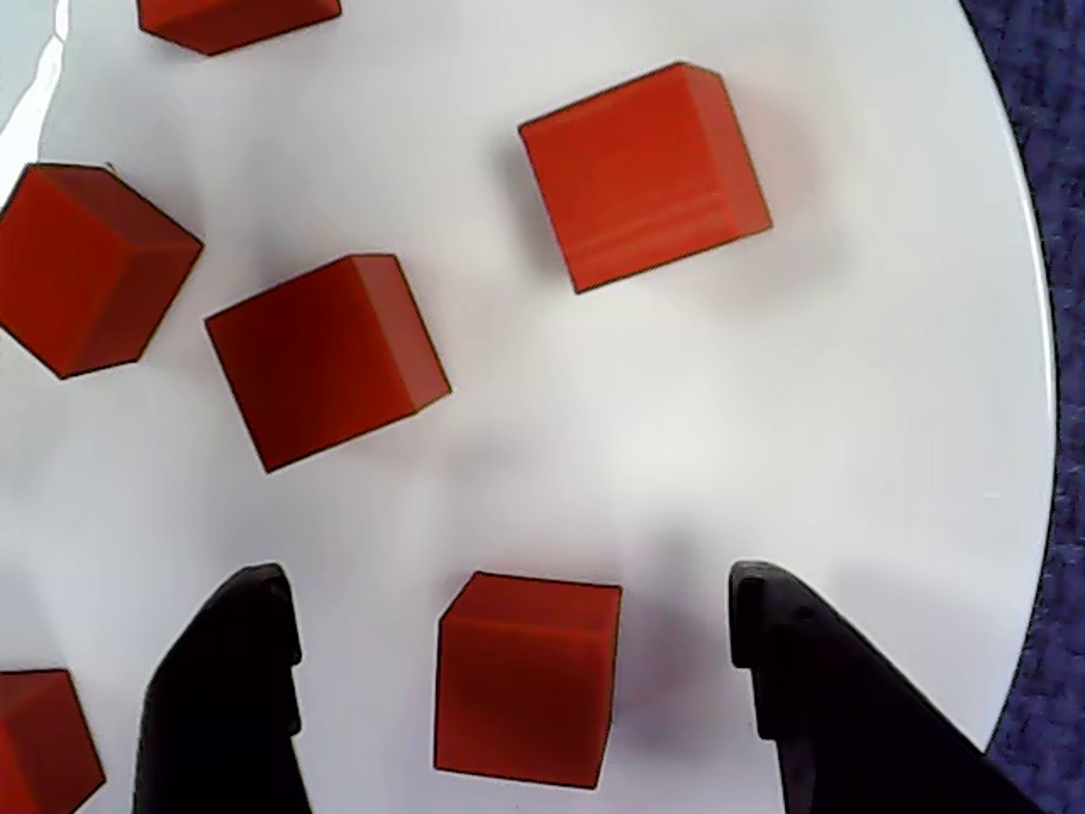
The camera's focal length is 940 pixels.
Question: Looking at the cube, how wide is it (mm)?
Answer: The estimated width of the cube is 23 mm.

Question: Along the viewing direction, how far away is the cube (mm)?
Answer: Seen from the camera, the cube lies at a depth of 114 mm.

